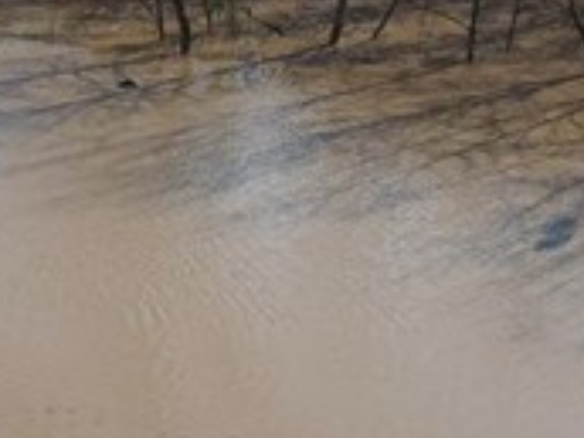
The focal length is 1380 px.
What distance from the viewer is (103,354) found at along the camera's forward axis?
12883 millimetres

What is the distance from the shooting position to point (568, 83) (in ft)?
89.6

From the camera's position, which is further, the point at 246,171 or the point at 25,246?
the point at 246,171

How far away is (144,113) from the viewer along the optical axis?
2346 cm

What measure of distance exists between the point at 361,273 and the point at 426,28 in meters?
19.1

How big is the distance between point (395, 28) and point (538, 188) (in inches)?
587

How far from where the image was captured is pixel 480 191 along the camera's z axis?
19.1 m

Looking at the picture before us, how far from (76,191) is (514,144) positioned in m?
7.43

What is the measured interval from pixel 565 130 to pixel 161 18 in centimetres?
1131

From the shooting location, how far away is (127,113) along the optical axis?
23408 millimetres

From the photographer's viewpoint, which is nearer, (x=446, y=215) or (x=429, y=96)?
(x=446, y=215)

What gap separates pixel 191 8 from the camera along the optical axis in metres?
35.4

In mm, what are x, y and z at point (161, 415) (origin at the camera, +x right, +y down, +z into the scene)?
(-1097, 1631, 11572)

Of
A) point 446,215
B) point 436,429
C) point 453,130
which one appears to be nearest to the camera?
point 436,429

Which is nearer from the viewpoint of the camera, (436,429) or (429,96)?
(436,429)

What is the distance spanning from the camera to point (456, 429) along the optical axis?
1160 centimetres

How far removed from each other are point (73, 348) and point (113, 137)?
909 centimetres

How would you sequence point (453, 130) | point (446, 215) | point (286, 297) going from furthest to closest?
1. point (453, 130)
2. point (446, 215)
3. point (286, 297)

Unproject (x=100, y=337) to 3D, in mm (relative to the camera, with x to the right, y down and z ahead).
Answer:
(-1853, 1140, 13283)

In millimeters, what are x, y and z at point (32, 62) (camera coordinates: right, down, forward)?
(-5425, -3251, 28313)

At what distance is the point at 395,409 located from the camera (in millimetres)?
11925

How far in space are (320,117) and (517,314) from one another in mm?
10086

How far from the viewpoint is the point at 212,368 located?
1267 centimetres
